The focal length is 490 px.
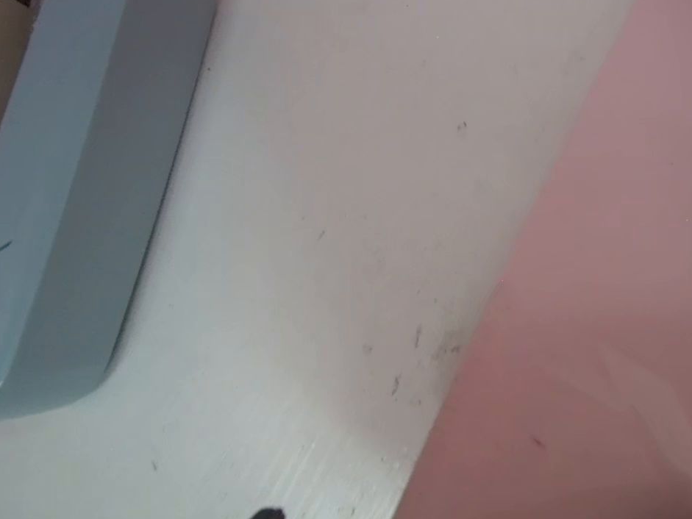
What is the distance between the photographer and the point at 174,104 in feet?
0.609

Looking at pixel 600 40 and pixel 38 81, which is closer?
pixel 600 40

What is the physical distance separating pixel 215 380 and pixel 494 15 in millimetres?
140

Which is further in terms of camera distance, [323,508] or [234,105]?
[234,105]

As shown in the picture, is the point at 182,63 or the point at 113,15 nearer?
the point at 113,15

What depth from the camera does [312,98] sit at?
6.76 inches

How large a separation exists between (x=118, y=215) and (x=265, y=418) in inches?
2.96

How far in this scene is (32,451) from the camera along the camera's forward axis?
0.686 feet

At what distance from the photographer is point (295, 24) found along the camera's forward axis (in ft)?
0.584

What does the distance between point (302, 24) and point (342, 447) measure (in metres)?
0.129

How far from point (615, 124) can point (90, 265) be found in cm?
16.1

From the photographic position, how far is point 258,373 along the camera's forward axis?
0.170 m

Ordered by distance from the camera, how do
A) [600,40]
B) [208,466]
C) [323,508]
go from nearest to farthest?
[600,40] < [323,508] < [208,466]

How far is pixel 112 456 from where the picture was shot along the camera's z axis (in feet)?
0.633

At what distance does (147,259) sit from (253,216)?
0.043 metres

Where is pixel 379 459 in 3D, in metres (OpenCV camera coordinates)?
(0.011, 0.055, 0.148)

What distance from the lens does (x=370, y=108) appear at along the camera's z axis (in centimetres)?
16.1

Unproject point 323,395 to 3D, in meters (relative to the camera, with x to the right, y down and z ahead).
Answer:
(-0.005, 0.039, 0.159)

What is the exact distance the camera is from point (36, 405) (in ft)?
0.604

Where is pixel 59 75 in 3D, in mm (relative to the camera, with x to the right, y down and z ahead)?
(-77, -49, 168)

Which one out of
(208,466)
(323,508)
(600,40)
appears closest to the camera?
(600,40)

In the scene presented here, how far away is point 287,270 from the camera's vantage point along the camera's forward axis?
0.555 ft

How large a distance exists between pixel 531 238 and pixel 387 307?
48 mm
